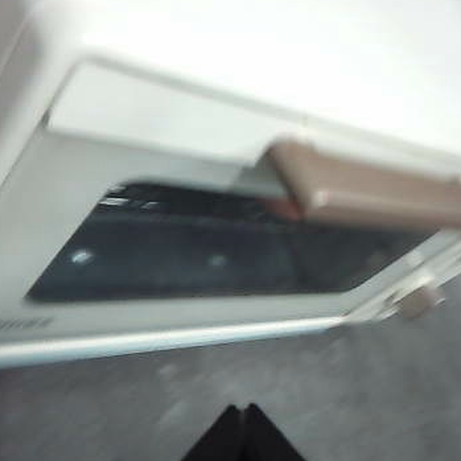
the oven located at [209, 38] offset from fingertips along pointing direction	0.073 m
planar end effector move to the oven located at [209, 38]	left by 0.010 m / up by 0.074 m
